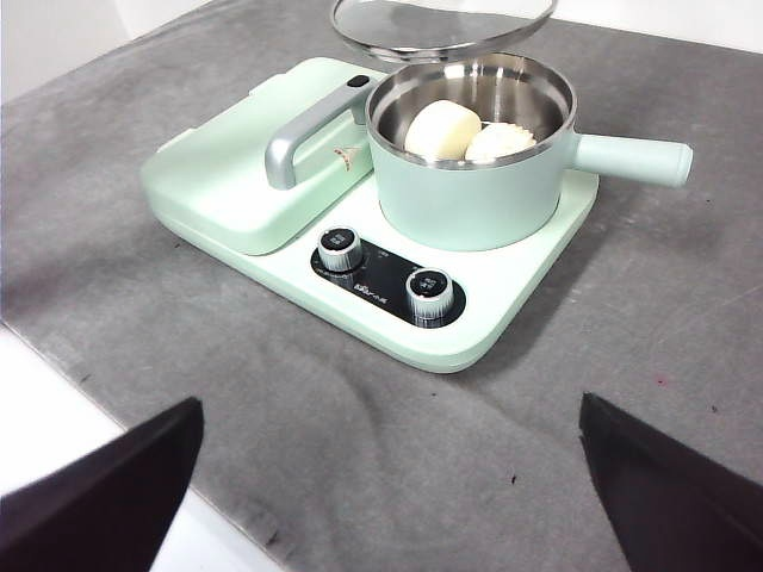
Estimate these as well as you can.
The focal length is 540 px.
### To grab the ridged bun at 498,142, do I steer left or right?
right

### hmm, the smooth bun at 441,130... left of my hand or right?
right

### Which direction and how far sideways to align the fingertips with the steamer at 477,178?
right 5.8 centimeters

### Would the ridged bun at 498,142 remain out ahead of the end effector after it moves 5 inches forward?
yes

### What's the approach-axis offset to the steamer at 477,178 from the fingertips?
26.3 centimeters

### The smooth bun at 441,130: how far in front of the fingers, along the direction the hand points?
32.5 centimeters

